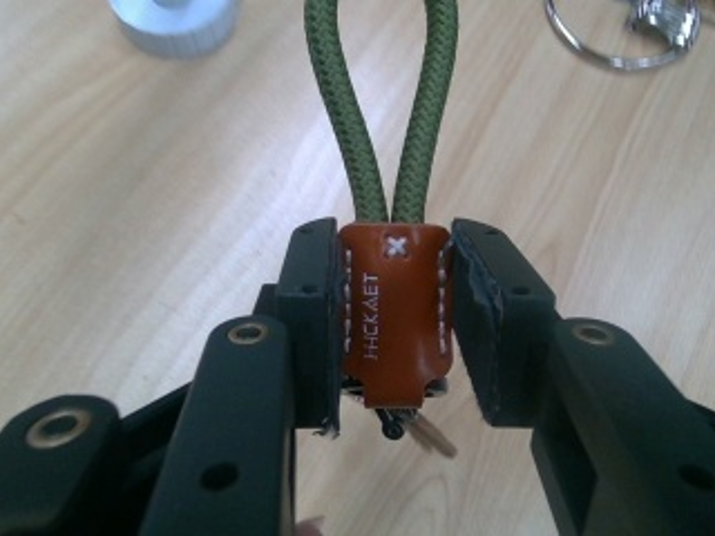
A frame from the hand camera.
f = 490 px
the point at [298, 496] camera distance (centimetres) ... 19
closer to viewer the point at [126, 155] vs the point at [77, 412] ... point at [77, 412]
estimated depth of the point at [392, 447] (centimetres) ... 19
the point at [77, 412] ↔ the point at [568, 434] distance (centimetres) ... 7
3D dist the point at [392, 447] to the point at [521, 144] (centimetres) ... 16
farther from camera (the point at [521, 144] vs the point at [658, 494]) ... point at [521, 144]
the point at [568, 434] range from camera (centimetres) ... 7
the point at [126, 155] to the point at [298, 496] dist (centimetres) ... 17
